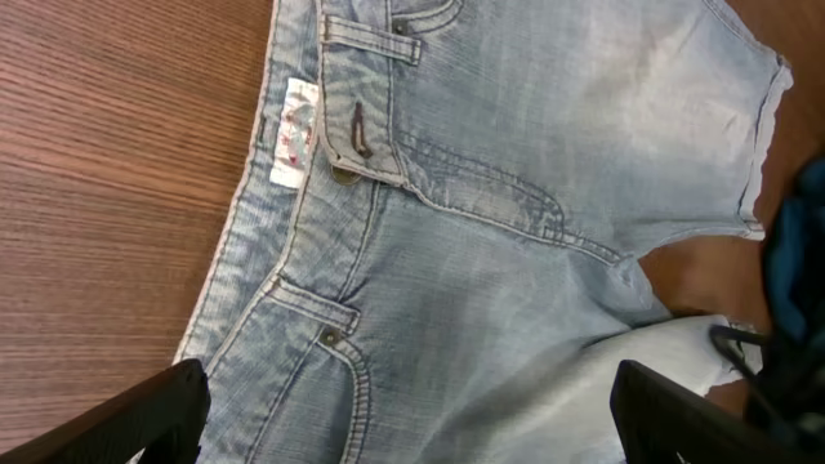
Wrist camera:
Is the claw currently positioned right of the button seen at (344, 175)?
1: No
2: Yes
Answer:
2: Yes
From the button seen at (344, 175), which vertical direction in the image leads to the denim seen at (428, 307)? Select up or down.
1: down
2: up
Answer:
1: down
